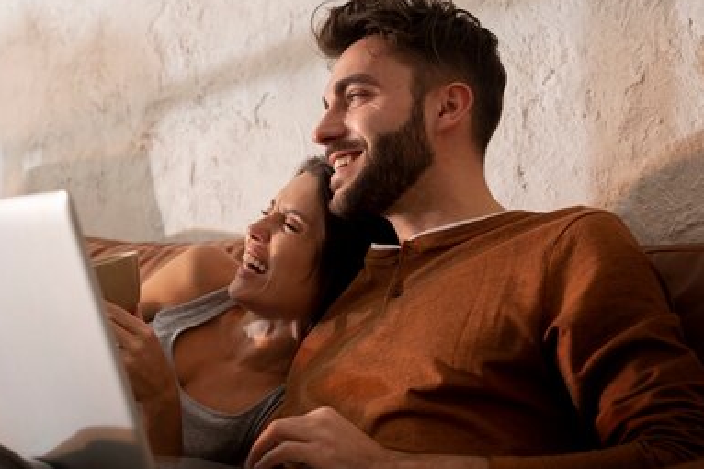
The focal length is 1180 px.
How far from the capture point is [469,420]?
1.22 metres

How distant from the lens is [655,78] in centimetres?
152

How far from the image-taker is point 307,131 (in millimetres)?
2011

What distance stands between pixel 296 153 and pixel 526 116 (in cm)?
50

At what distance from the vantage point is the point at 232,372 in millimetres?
1634

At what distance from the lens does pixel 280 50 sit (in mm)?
2083

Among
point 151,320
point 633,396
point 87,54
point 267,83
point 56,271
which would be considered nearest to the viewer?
point 56,271

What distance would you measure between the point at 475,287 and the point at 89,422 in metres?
0.50

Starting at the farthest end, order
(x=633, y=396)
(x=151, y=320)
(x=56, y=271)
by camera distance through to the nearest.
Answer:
(x=151, y=320) → (x=633, y=396) → (x=56, y=271)

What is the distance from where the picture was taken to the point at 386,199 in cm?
148

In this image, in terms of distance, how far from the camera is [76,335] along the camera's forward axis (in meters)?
0.91

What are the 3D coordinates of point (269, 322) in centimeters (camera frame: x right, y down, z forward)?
(-12, 12, 166)

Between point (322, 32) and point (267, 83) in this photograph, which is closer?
point (322, 32)

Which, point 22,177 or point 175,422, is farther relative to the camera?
point 22,177

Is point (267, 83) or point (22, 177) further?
point (22, 177)

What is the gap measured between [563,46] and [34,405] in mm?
911

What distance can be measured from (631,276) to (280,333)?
60 centimetres

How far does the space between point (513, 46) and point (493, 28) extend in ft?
0.16

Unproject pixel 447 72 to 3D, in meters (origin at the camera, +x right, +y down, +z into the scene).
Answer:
(0.12, -0.21, 1.52)

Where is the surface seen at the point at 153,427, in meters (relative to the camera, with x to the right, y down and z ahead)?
(-0.24, 0.24, 1.43)

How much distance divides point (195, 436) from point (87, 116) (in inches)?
46.8

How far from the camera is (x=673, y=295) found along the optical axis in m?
1.23

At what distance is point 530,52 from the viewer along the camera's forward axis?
5.48 feet
